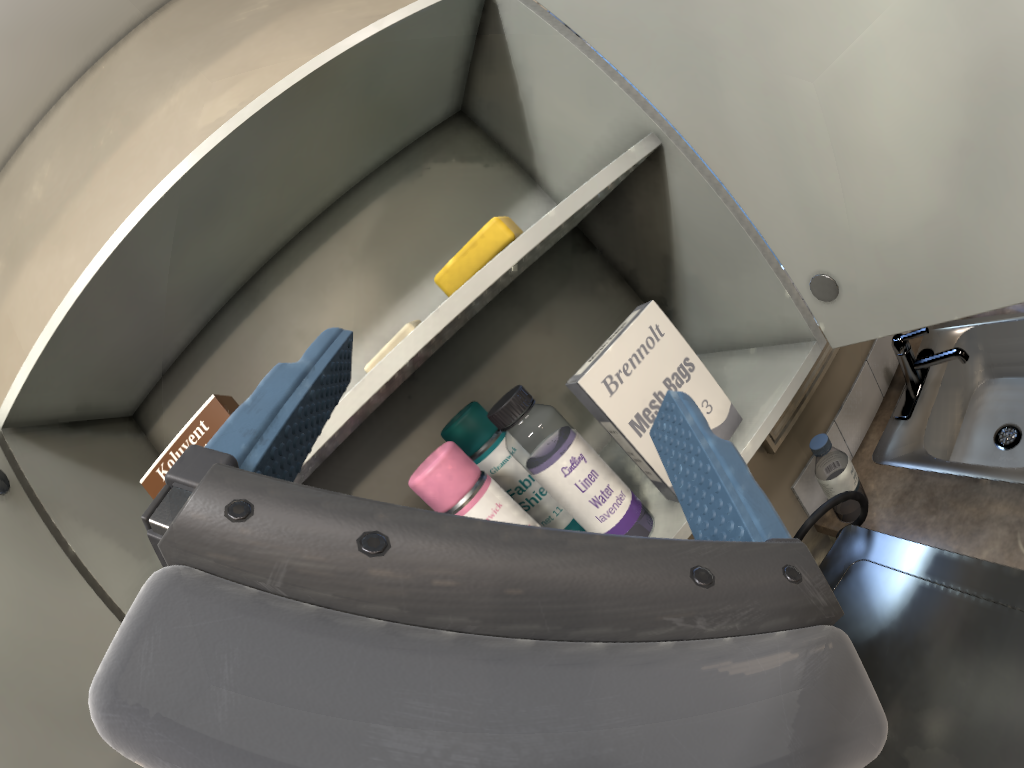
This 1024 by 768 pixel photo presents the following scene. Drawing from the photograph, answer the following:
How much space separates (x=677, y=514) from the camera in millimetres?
410

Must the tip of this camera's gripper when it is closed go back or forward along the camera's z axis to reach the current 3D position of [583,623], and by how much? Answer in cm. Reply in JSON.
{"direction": "back", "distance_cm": 10.1}

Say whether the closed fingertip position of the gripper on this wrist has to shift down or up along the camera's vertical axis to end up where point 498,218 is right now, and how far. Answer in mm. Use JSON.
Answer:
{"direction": "up", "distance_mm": 147}

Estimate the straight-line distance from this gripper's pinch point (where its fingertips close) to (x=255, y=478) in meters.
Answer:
0.102

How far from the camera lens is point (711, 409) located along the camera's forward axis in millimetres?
432

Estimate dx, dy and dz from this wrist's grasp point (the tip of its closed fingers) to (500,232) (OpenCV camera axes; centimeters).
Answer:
(-1.0, -13.4, 22.3)

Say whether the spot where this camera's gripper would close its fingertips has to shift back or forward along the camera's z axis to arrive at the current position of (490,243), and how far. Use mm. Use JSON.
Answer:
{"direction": "forward", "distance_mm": 229}

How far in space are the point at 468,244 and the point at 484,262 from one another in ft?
0.073

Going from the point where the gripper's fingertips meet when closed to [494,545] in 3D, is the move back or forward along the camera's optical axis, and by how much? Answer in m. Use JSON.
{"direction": "back", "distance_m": 0.092}

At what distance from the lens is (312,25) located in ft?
1.921

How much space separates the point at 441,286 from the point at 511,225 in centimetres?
8.7

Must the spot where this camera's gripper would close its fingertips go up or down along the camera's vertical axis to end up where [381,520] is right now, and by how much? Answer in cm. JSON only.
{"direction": "down", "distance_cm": 1.9}

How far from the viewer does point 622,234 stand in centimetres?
59.8

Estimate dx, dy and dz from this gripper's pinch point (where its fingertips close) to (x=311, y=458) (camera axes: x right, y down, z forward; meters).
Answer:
(-0.168, 0.062, 0.192)

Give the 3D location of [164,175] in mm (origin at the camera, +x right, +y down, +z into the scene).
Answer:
(-591, -355, 536)

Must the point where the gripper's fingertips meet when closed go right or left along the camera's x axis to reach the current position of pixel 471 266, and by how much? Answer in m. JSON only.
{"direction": "left", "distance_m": 0.036}

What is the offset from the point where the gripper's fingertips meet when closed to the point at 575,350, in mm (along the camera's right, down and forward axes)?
(97, -51, 518)

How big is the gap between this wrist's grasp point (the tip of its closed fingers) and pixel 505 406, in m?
0.238

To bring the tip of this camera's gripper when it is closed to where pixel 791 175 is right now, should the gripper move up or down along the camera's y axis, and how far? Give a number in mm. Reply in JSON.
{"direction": "up", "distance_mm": 191}

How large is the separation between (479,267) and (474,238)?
0.088 feet
